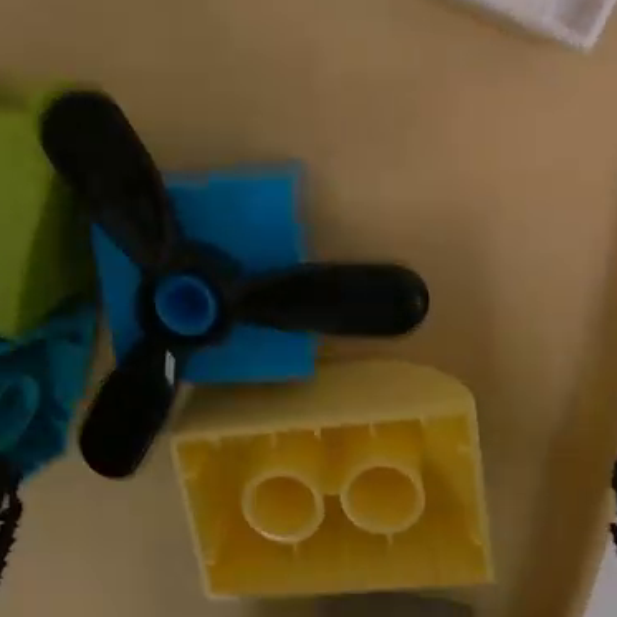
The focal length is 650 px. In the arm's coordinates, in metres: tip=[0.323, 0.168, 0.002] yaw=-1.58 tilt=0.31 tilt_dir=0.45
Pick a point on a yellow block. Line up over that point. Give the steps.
Yellow block: pixel (334, 482)
Going straight down, the gripper lands at: (311, 440)
Gap right in the image ≈ 0.003 m
Gap up in the image ≈ -0.007 m
Image right, in the arm's axes = (cos(yaw), sin(yaw)) = (cos(-1.58), sin(-1.58)) = (-0.009, -1.000)
Image up, in the arm's axes = (-sin(yaw), cos(yaw)) = (1.000, -0.009)
Move = gap right × image right + gap up × image up = 0.003 × (-0.009, -1.000) + (-0.007) × (1.000, -0.009) = (-0.007, -0.003) m
Target = tip + move = (0.323, 0.168) + (-0.007, -0.003) = (0.316, 0.165) m
Length of the move = √((-0.007)² + (-0.003)²) = 0.008 m
Lined up before moving (within 0.02 m)? 0.008 < 0.02, so yes
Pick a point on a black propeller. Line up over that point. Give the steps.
Black propeller: pixel (192, 303)
Going straight down, the gripper lands at: (311, 440)
Gap right in the image ≈ -0.017 m
Gap up in the image ≈ 0.023 m
Image right, in the arm's axes = (cos(yaw), sin(yaw)) = (cos(-1.58), sin(-1.58)) = (-0.009, -1.000)
Image up, in the arm's axes = (-sin(yaw), cos(yaw)) = (1.000, -0.009)
Move = gap right × image right + gap up × image up = -0.017 × (-0.009, -1.000) + 0.023 × (1.000, -0.009) = (0.023, 0.017) m
Target = tip + move = (0.323, 0.168) + (0.023, 0.017) = (0.346, 0.185) m
Length of the move = √(0.023² + 0.017²) = 0.029 m
Lined up before moving (within 0.02 m)? 0.029 ≥ 0.02, so no
